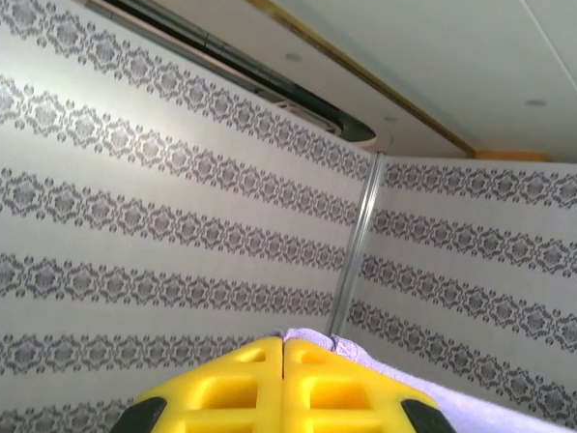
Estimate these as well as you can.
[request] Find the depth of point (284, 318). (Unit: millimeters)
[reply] approx. 1004 millimeters
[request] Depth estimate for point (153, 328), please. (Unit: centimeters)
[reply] approx. 77.5 centimeters
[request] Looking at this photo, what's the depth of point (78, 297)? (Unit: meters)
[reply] approx. 0.675 meters
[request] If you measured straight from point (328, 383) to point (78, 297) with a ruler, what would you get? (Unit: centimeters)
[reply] approx. 72.6 centimeters
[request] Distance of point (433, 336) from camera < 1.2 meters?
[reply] yes
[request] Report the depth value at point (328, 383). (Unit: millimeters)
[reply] approx. 72 millimeters
